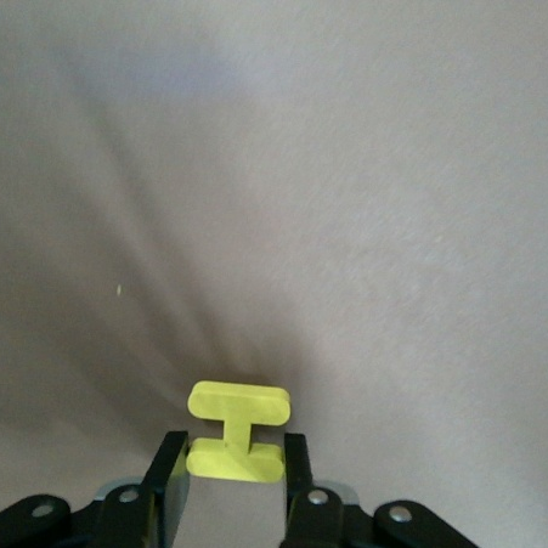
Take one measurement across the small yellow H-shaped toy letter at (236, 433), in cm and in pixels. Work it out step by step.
Actual size ≈ 3.0 cm
Edges: (232, 480), (241, 385)
Size in the image = √((241 − 232)² + (480 − 385)²) = 95 px
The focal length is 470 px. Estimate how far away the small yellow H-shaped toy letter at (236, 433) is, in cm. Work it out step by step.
Depth = focal length × actual size ÷ size in the image = 470 × 3.0 ÷ 95 = 14.8 cm
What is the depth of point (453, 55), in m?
0.137
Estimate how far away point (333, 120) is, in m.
0.140
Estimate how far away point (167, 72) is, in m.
0.135
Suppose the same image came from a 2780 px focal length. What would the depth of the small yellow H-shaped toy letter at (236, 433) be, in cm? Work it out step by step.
Depth = focal length × actual size ÷ size in the image = 2780 × 3.0 ÷ 95 = 87.8 cm
